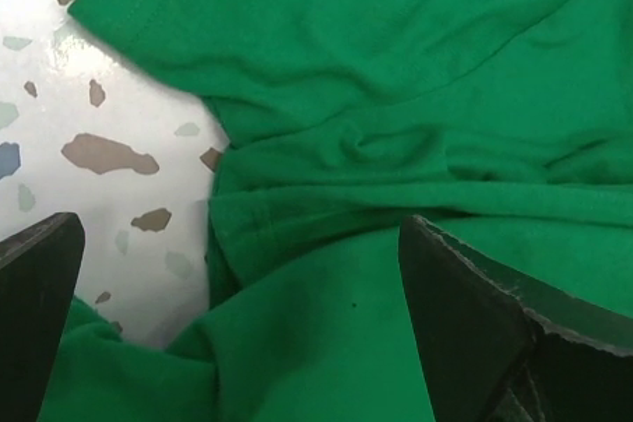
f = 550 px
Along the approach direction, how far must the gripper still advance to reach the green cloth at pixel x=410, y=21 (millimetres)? 95 millimetres ahead.
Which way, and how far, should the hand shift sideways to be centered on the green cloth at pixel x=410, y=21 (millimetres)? That's 64 millimetres to the right.
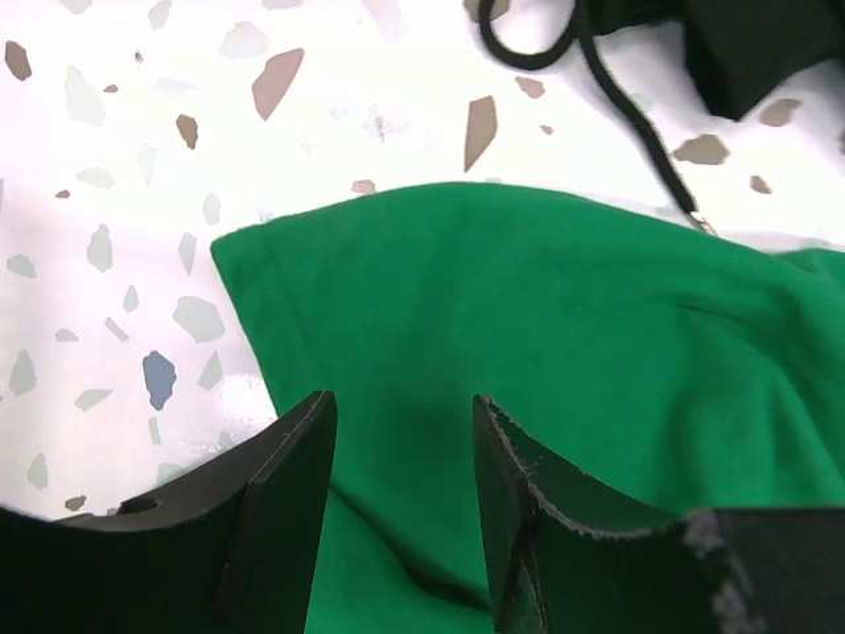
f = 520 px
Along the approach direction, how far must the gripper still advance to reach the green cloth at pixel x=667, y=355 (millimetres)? 30 millimetres ahead.
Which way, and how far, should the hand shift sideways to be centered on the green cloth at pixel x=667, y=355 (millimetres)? That's 92 millimetres to the right.
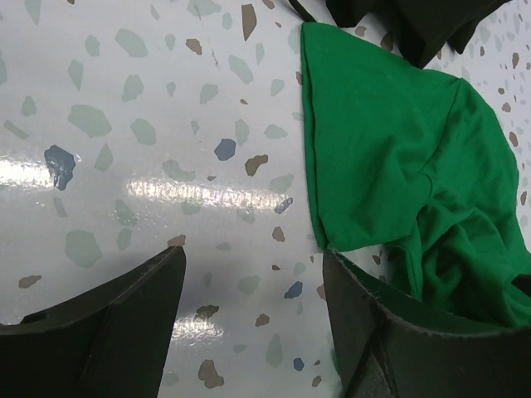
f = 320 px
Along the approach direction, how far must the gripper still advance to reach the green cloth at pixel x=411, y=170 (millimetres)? 117 millimetres ahead.
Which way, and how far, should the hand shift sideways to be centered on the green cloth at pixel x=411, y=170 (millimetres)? That's 126 millimetres to the right.
